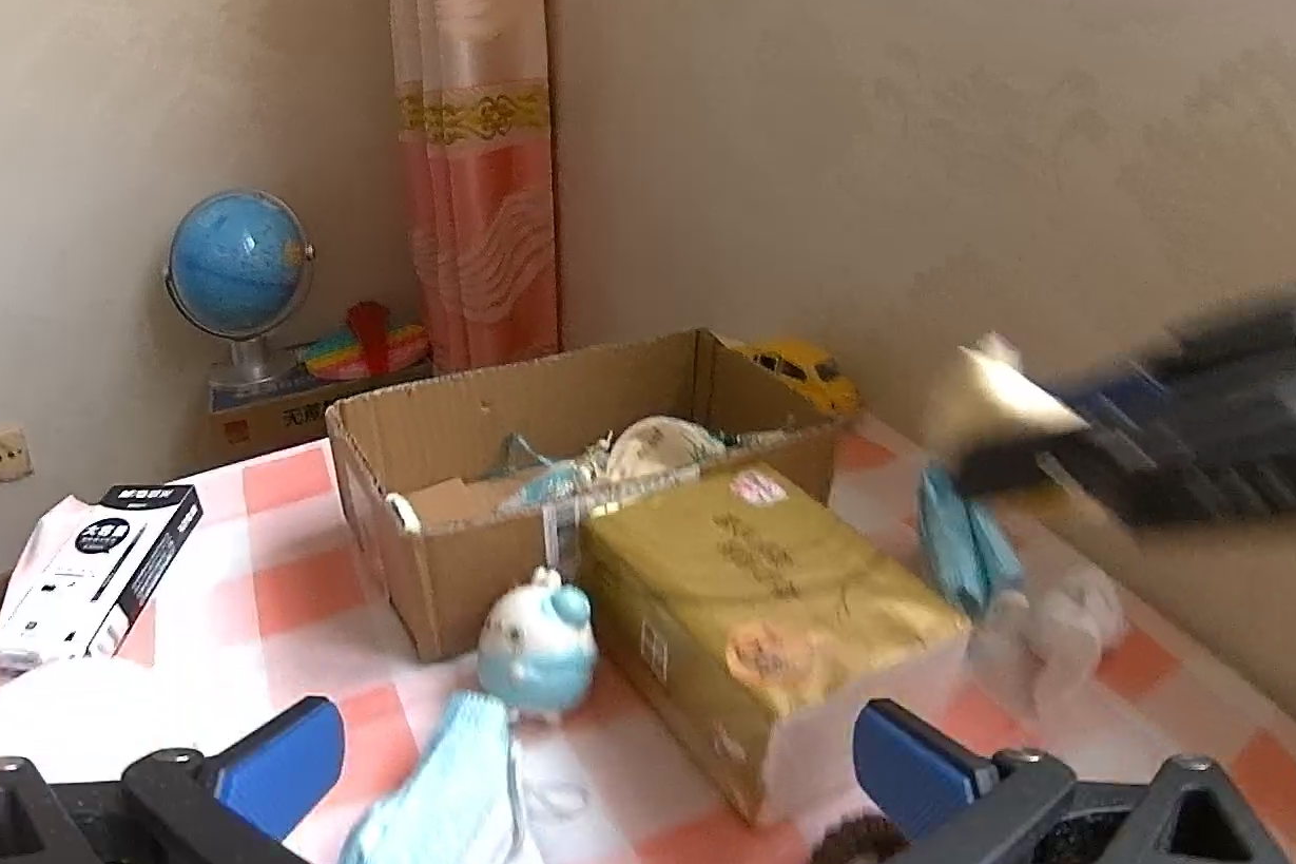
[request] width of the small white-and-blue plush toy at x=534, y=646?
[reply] 4.4 cm
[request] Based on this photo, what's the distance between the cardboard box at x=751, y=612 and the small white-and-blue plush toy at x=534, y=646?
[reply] 7.9 cm
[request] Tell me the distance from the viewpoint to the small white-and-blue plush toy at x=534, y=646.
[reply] 28.3 cm
